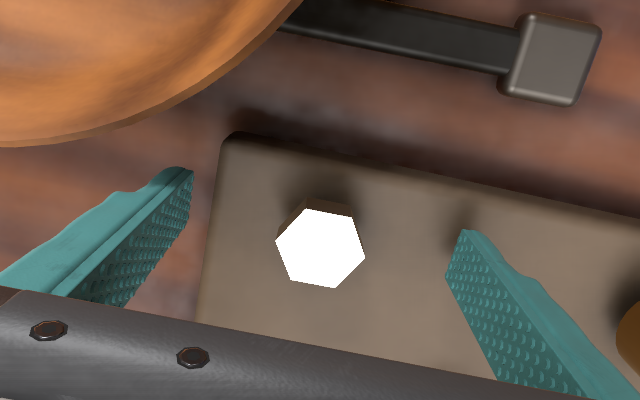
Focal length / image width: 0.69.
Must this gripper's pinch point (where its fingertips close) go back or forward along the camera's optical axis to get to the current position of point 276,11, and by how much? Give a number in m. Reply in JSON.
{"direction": "back", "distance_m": 0.060}

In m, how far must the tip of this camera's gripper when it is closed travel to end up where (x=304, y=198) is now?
0.017

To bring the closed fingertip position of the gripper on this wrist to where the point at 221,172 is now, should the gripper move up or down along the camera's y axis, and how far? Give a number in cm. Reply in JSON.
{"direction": "up", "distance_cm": 2.3}

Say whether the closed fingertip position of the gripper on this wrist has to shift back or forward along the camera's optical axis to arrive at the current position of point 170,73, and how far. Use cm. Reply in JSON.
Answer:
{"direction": "back", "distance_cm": 4.2}

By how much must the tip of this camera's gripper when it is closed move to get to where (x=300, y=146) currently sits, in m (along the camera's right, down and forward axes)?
(-0.011, -0.035, 0.015)

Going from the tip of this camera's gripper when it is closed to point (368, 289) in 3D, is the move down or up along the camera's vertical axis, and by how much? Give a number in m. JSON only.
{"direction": "down", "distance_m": 0.031}

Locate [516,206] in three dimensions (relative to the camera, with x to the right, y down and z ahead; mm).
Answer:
(86, 3, 196)

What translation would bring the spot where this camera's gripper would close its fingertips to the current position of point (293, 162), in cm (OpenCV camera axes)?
(-1.3, -2.7, 0.4)

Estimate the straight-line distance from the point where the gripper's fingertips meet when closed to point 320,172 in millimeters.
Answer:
23

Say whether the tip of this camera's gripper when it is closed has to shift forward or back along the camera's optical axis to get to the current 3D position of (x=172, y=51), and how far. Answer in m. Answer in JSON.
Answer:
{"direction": "back", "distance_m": 0.027}

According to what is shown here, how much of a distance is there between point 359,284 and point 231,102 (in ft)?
0.337

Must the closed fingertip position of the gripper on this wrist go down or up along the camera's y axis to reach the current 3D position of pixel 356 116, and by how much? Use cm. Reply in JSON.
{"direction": "up", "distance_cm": 5.0}

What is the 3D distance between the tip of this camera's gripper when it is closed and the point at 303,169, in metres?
0.026

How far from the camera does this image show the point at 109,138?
21.2 centimetres

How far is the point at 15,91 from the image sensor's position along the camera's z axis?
0.157m

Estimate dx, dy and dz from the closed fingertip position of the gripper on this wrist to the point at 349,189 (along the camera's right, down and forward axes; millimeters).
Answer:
(11, -15, 7)

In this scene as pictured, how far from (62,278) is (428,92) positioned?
0.539 feet

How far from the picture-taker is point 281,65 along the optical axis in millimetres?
200

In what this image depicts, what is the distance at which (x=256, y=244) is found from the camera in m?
0.201

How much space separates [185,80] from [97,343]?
8.9 cm
